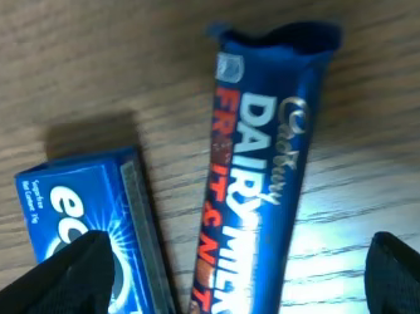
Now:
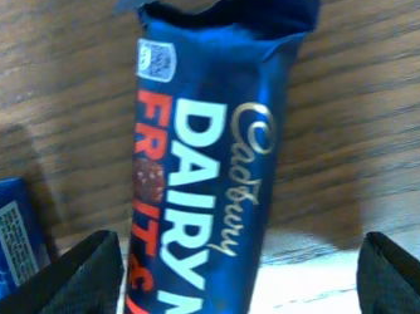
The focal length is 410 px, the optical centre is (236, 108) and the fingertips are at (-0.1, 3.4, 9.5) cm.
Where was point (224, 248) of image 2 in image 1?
[270, 199]
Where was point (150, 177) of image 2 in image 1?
[221, 147]
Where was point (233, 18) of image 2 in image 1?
[282, 40]
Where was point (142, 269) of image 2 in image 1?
[213, 211]
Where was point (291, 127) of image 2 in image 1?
[326, 119]
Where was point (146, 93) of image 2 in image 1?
[222, 89]
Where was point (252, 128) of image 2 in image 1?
[292, 115]
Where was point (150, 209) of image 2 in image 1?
[220, 168]
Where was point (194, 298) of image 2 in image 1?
[248, 232]
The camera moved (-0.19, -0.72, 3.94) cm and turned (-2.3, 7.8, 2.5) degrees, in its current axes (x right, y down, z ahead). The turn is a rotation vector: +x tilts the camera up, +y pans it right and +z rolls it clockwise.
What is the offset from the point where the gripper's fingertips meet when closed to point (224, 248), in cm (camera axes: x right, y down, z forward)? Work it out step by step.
Same point in image 1: (270, 199)
Lens distortion: small
Corrected for the turn = (270, 199) rotated by (2.3, -7.8, -2.5) degrees = (218, 181)
Shift in y = 181 − 248 = -67 px
Pixels from centre = 181 − 108 = 73 px
Depth = (focal length × move down − pixels from centre × move ahead) ÷ shift = (410 × (-0.72) − 73 × 3.94) ÷ (-67) = (-295.2 − 287.62) ÷ (-67) = -582.82 ÷ (-67) = 8.7 cm
Right of the camera = (x − centre x) × depth ÷ focal length = (224 − 236) × 8.7 ÷ 410 = -0.3 cm
Down from the camera = (y − centre y) × depth ÷ focal length = (248 − 108) × 8.7 ÷ 410 = 3.0 cm
Offset = (right, down, depth) − fingertips = (-0.3, 3.0, 8.7) − (-0.1, 3.4, 9.5) = (-0.2, -0.4, -0.8) cm
Between the fingers? yes
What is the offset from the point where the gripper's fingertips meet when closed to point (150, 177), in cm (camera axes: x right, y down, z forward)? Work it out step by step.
Same point in image 1: (221, 147)
Lens distortion: small
Corrected for the turn = (221, 147) rotated by (2.3, -7.8, -2.5) degrees = (166, 133)
Shift in y = 133 − 177 = -44 px
Pixels from centre = 133 − 108 = 25 px
Depth = (focal length × move down − pixels from centre × move ahead) ÷ shift = (410 × (-0.72) − 25 × 3.94) ÷ (-44) = (-295.2 − 98.5) ÷ (-44) = -393.7 ÷ (-44) = 8.9 cm
Right of the camera = (x − centre x) × depth ÷ focal length = (150 − 236) × 8.9 ÷ 410 = -1.9 cm
Down from the camera = (y − centre y) × depth ÷ focal length = (177 − 108) × 8.9 ÷ 410 = 1.5 cm
Offset = (right, down, depth) − fingertips = (-1.9, 1.5, 8.9) − (-0.1, 3.4, 9.5) = (-1.8, -1.9, -0.6) cm
Between the fingers? no
